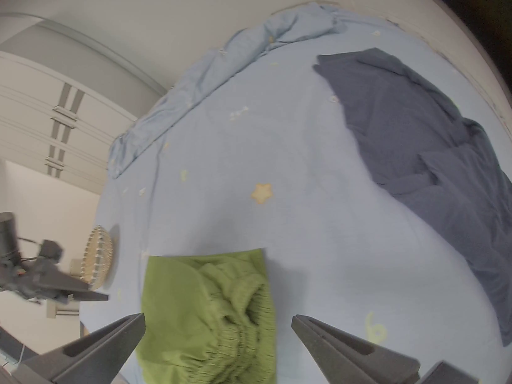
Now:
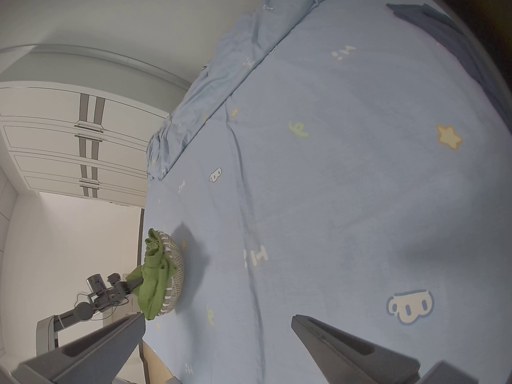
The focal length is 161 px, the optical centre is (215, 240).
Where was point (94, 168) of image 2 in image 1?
[61, 151]
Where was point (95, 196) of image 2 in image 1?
[57, 176]
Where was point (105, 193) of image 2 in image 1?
[67, 176]
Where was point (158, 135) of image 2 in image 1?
[122, 138]
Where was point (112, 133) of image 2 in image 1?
[84, 123]
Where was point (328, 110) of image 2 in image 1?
[202, 164]
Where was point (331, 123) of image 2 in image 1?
[198, 175]
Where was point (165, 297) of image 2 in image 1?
[91, 277]
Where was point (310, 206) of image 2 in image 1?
[170, 228]
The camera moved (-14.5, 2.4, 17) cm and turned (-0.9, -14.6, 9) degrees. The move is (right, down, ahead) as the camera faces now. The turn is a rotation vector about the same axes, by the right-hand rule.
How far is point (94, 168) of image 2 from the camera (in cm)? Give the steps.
In image 1: (61, 151)
Lens distortion: too large to triangulate
Estimated depth ≈ 132.8 cm
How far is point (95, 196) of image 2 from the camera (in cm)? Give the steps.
In image 1: (57, 176)
Lens distortion: too large to triangulate
Estimated depth ≈ 181.3 cm
